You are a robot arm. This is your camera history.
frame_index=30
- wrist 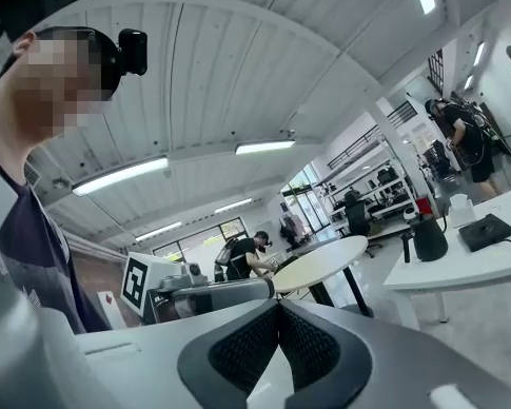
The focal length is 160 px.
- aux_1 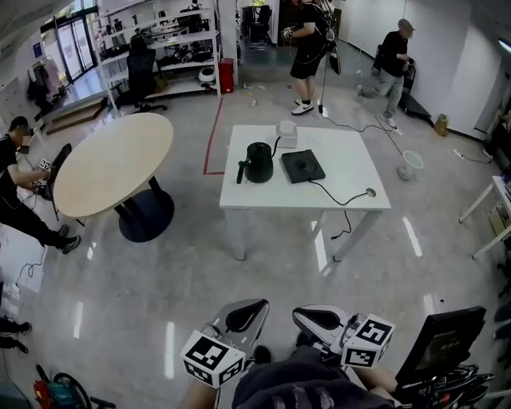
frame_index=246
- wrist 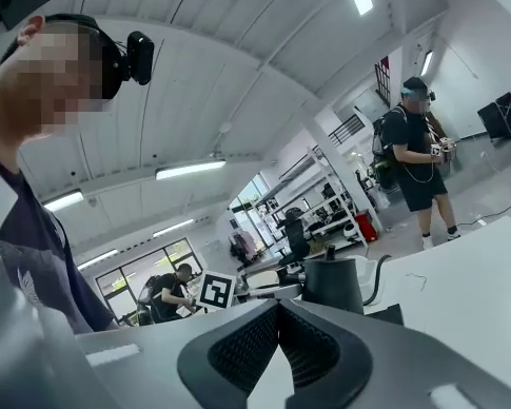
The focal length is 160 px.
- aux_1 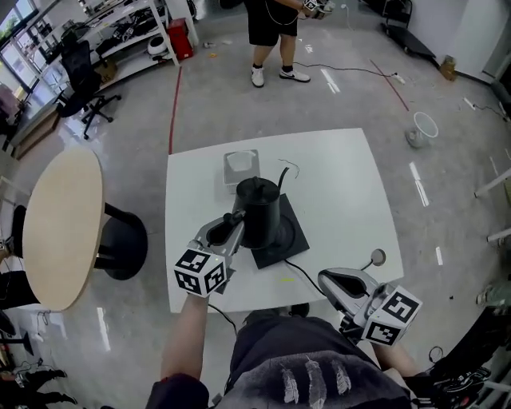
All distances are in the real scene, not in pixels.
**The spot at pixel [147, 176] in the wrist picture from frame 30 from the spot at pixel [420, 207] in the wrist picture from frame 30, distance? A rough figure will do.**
15 ft or so.

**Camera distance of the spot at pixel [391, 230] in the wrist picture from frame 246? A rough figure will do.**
Approximately 7 ft.

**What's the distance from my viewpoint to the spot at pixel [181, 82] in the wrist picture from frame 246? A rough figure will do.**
5 ft from the camera.

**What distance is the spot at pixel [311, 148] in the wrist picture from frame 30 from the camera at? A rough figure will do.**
Somewhere near 13 ft.

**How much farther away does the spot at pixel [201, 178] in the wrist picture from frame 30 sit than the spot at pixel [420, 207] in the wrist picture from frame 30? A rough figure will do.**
Around 5 ft deeper.

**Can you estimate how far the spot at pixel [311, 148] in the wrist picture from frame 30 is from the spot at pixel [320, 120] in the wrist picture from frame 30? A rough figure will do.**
Best guess: 3 ft.

